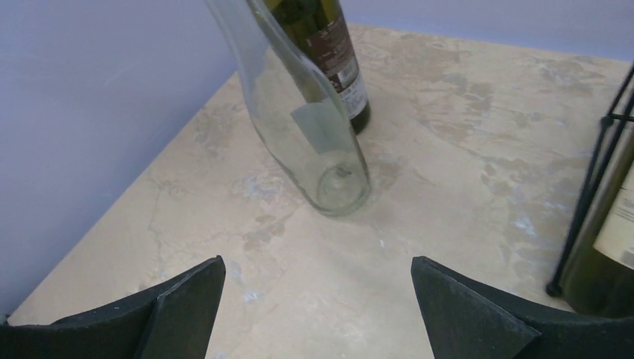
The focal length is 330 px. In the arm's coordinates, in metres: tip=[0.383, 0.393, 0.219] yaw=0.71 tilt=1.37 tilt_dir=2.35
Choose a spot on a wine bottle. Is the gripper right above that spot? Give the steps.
Wine bottle: at (597, 280)
Spot straight below the gripper: (389, 340)
Error right in the image ~ 0.156 m
Error up in the image ~ 0.016 m
Image right, in the arm's axes = (cos(yaw), sin(yaw)) = (cos(0.71), sin(0.71)) = (0.758, 0.652)
Image up, in the arm's axes = (-sin(yaw), cos(yaw)) = (-0.652, 0.758)
Move = error right * image right + error up * image up = 0.156 * (0.758, 0.652) + 0.016 * (-0.652, 0.758) = (0.108, 0.114) m
New position = tip + move = (0.383, 0.393) + (0.108, 0.114) = (0.491, 0.507) m
Distance to move = sqrt(0.108**2 + 0.114**2) = 0.157 m
Lined up (within 0.02 m)? 0.157 >= 0.02, so no
